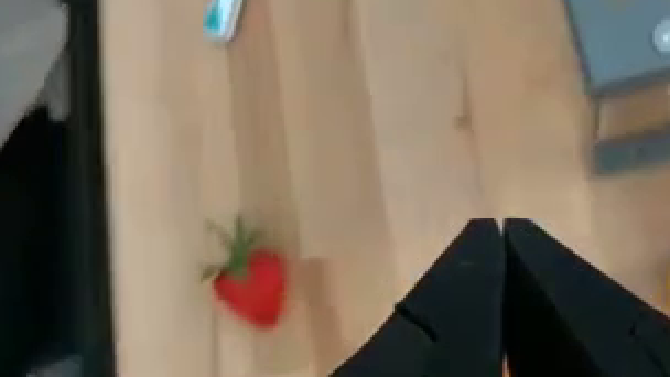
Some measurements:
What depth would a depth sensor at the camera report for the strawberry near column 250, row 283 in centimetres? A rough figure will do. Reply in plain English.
Measured from the camera, the strawberry near column 250, row 283 is 32 cm away.
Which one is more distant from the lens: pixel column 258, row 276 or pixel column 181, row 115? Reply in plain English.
Measured from the camera, the farther of pixel column 258, row 276 and pixel column 181, row 115 is pixel column 181, row 115.
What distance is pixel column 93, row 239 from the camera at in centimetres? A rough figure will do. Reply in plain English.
In camera coordinates, pixel column 93, row 239 has a depth of 38 cm.
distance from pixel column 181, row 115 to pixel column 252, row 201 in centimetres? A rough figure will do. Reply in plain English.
Between pixel column 181, row 115 and pixel column 252, row 201, the distance is 6 cm.
